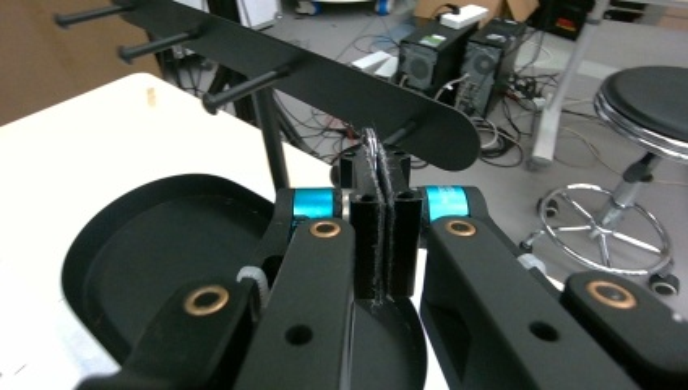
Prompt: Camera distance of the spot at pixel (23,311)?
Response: About 27.2 cm.

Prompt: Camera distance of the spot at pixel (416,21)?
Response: About 221.3 cm.

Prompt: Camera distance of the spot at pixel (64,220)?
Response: About 34.0 cm.

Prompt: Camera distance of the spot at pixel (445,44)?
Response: About 125.2 cm.

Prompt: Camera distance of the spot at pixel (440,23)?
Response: About 137.3 cm.

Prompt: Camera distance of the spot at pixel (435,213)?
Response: About 9.2 cm.

